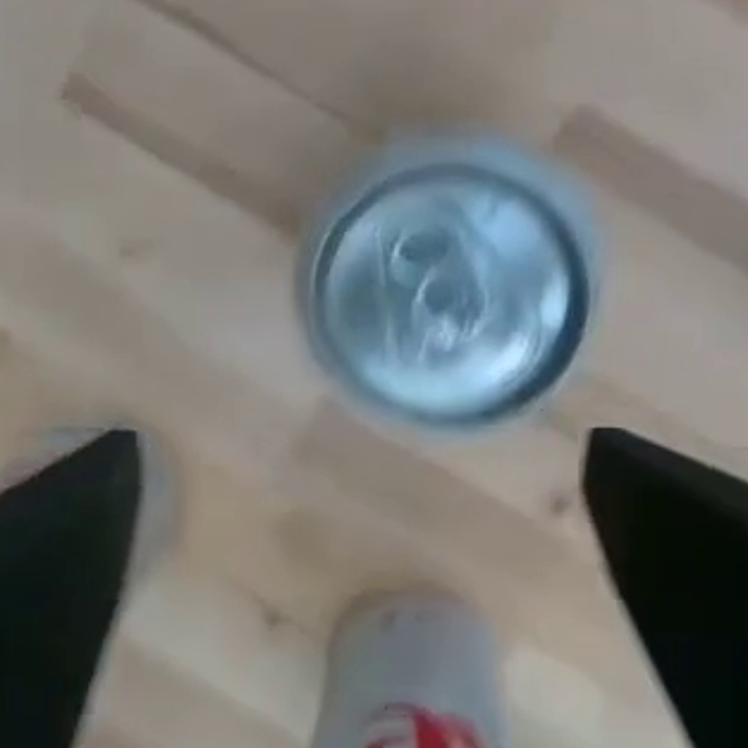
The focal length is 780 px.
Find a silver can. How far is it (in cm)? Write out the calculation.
Pixel: (450, 249)
Opposite edges: (299, 281), (596, 281)
Size in pixels = 596 − 299 = 297 px
True size ≈ 5.7 cm
Depth = focal length × true size ÷ size in pixels = 780 × 5.7 ÷ 297 = 15.0 cm
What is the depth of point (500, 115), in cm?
25.4
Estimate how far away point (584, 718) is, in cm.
29.8
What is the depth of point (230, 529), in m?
0.302
